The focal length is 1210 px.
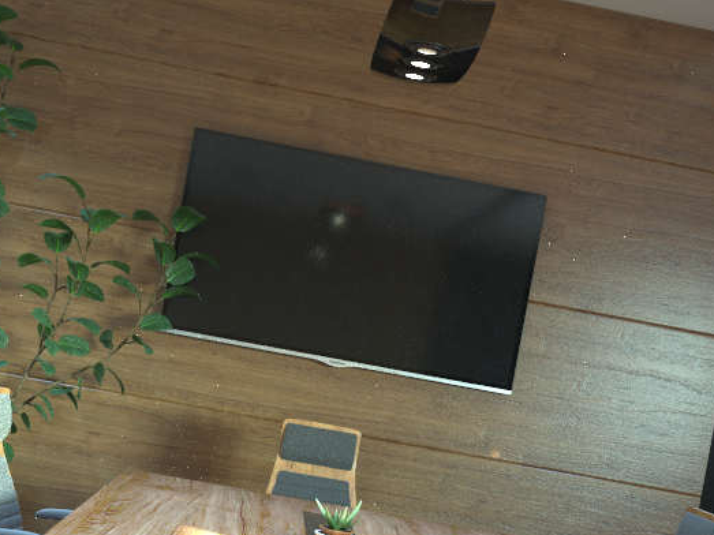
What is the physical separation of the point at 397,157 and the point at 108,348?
196 cm

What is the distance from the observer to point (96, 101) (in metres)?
6.90

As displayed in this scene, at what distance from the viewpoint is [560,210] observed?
7.02 m

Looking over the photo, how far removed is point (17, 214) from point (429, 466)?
2.72m

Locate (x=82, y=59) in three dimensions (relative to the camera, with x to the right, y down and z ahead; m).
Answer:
(-1.54, -1.16, 6.91)

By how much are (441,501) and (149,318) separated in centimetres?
196

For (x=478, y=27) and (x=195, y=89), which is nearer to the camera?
(x=478, y=27)

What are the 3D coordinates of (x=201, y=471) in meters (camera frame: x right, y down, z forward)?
(-0.88, 1.16, 6.79)

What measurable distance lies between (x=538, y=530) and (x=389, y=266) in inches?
68.9

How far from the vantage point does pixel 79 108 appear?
6.89 meters

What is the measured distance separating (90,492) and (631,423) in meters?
3.13

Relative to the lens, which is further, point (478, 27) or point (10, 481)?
point (10, 481)

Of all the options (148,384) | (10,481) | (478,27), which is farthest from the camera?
(148,384)

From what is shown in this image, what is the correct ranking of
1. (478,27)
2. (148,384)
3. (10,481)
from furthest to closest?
(148,384)
(10,481)
(478,27)

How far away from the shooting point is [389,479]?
6859 mm

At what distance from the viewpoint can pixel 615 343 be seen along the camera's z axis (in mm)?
6992

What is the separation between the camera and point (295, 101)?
22.9 feet

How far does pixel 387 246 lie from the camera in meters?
6.88

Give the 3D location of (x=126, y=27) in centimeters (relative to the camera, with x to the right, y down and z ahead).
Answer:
(-129, -134, 693)

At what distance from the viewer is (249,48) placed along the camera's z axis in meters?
6.97

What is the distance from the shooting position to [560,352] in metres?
6.97

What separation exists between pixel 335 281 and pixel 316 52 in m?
1.31

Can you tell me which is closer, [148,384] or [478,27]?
[478,27]
